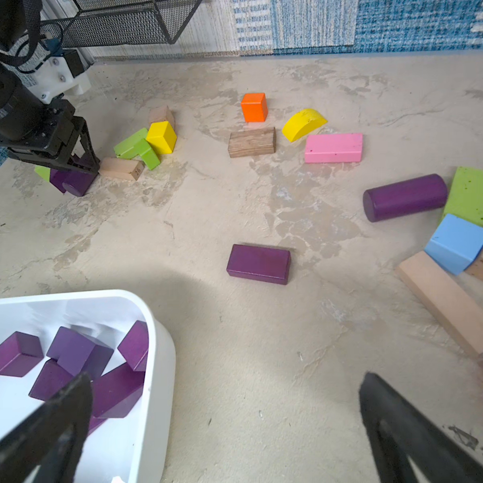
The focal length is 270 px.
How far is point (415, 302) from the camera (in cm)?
22.6
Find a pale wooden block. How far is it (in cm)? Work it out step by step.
Location: (471, 327)
Opposite edges: (436, 318), (463, 291)
Apparent size = sqrt((463 - 436)^2 + (318 - 291)^2) = 38 px
Physical size: about 2.8 cm
Distance from the camera = focal length * physical size / apparent size = 270 * 2.8 / 38 = 19.9 cm
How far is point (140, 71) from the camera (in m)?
0.56
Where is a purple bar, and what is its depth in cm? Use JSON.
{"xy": [415, 195], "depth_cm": 24.0}
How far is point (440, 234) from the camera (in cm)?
21.5
